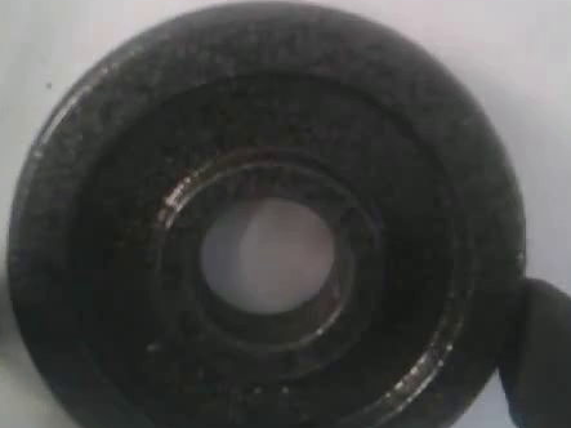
Query: How far does the black plate at (258, 92) lie from the point of view of this shot, in cm? Digits only.
Result: 9.4
Query: Along the viewing direction, how far away is point (494, 261), in cm? Digits only.
Result: 10.2
Query: Looking at this photo, what's the depth of point (193, 174), in cm? Digits only.
Result: 9.7
